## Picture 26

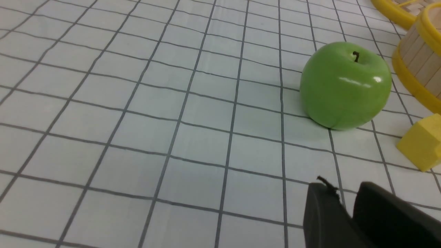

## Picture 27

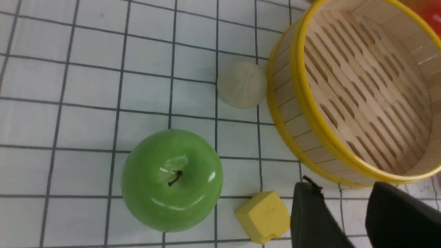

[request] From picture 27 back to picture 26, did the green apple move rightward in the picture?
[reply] yes
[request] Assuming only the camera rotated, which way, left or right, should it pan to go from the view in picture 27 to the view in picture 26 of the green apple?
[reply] left
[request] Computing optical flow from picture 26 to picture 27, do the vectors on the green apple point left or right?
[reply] left
